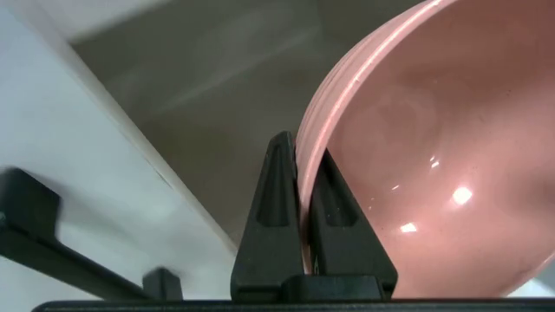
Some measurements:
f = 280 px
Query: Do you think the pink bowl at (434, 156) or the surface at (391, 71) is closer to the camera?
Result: The surface at (391, 71).
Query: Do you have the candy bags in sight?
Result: No.
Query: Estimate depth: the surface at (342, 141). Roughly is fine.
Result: 14 cm.
